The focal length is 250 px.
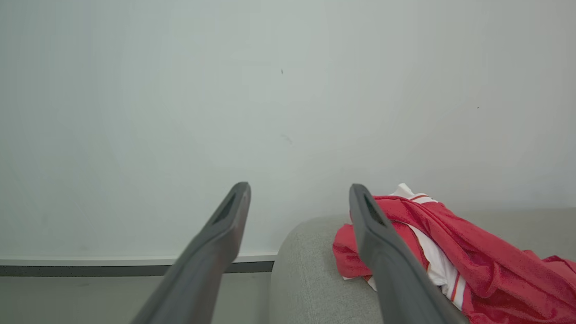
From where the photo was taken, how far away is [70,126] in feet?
1.974

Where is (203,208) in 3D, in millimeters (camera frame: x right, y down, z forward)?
(-232, 127, 699)

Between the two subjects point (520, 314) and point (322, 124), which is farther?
point (322, 124)

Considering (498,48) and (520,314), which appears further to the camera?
(498,48)

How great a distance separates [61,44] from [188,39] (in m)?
0.269

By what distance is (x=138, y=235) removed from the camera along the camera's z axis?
0.710m

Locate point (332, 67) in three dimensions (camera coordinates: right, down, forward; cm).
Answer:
(10.5, -22.5, 60.4)

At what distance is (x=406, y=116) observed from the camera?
0.655 meters

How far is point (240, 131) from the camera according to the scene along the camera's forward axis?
0.637m

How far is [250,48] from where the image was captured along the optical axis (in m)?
0.581

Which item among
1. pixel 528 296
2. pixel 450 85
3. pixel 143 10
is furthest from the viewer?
pixel 450 85

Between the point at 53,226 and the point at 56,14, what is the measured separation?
0.526 meters

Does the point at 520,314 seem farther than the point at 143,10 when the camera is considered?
No

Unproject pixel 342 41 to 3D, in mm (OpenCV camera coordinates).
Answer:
(127, -281, 587)

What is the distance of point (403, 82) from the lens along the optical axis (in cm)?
62.5

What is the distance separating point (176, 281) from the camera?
6.5cm

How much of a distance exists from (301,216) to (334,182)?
0.138m

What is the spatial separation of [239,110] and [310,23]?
10.01 inches

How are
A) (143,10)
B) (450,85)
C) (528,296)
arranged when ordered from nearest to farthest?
(528,296) → (143,10) → (450,85)

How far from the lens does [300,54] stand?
1.938 ft

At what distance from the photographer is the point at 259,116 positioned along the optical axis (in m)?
0.629

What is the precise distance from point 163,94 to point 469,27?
29.65 inches

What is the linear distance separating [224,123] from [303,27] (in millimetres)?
286
